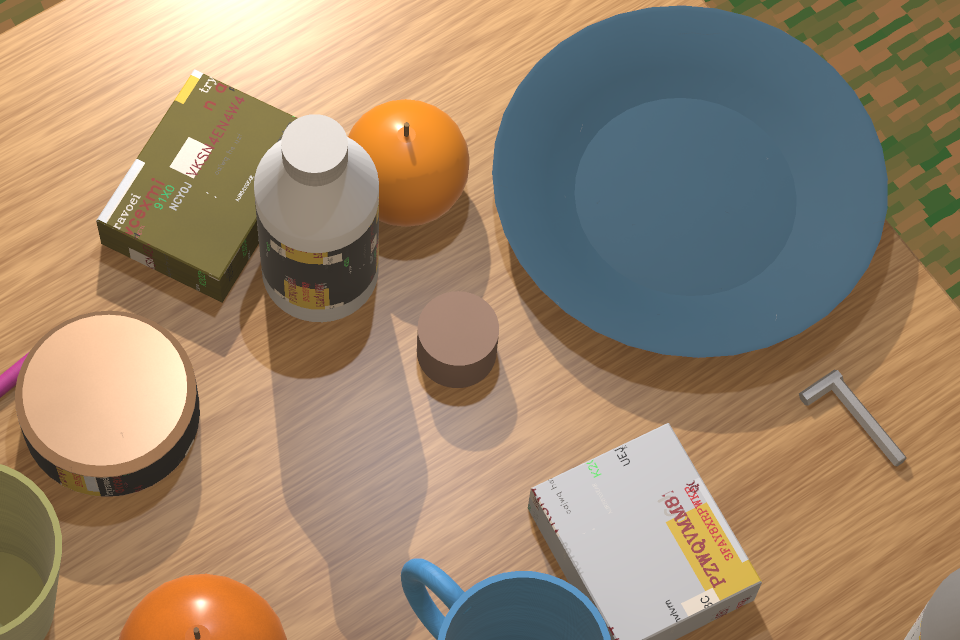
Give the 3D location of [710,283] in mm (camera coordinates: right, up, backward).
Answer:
(115, 18, -1247)

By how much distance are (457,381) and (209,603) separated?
0.602 feet

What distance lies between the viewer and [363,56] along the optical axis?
4.258ft

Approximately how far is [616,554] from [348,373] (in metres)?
0.17

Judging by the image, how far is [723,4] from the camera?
2077mm

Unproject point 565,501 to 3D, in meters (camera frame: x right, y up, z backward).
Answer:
(0.040, -0.085, -1.170)

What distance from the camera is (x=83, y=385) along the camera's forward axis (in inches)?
46.37

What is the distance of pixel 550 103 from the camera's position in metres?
1.27

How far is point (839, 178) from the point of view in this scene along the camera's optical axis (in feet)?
4.14

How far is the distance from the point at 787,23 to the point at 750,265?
2.812 ft

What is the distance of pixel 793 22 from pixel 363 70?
33.44 inches

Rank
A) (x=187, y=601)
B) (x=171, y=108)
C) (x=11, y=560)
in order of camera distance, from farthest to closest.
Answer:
(x=171, y=108)
(x=11, y=560)
(x=187, y=601)

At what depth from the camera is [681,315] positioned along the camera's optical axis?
1.23 meters

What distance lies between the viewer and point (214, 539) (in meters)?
1.19

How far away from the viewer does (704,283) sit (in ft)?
4.09

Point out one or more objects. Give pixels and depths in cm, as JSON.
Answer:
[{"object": "box", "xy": [196, 187], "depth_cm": 123.2}, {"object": "can", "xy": [108, 403], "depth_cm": 117.4}]

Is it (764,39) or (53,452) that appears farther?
(764,39)

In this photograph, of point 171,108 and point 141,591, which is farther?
point 171,108
